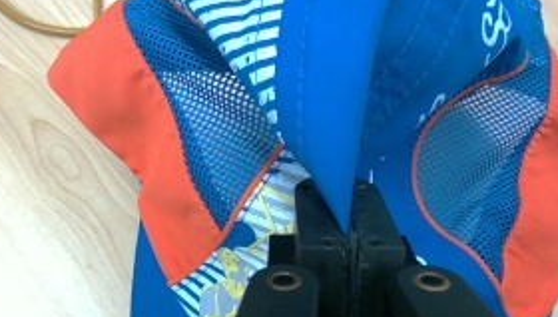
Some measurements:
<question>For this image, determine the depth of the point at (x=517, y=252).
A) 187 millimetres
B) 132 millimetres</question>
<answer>B)</answer>
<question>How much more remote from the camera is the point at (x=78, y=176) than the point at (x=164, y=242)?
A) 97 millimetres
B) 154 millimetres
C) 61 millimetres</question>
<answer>A)</answer>
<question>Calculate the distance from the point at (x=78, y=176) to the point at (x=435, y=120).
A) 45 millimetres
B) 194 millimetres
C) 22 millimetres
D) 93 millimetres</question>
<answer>B)</answer>
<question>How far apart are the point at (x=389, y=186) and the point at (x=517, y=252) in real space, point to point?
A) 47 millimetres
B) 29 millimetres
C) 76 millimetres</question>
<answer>A)</answer>
